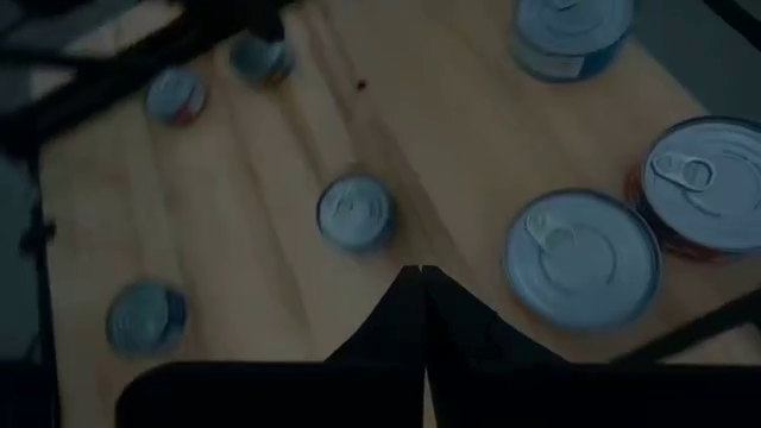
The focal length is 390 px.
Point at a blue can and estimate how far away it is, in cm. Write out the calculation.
Location: (146, 316)
Edges: (107, 318), (186, 318)
Size in pixels = 186 − 107 = 79 px
Physical size ≈ 9.0 cm
Depth = focal length × physical size / size in pixels = 390 × 9.0 / 79 = 44.4 cm
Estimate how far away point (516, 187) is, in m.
0.282
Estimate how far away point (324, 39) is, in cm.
56.2
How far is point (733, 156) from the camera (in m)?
0.225
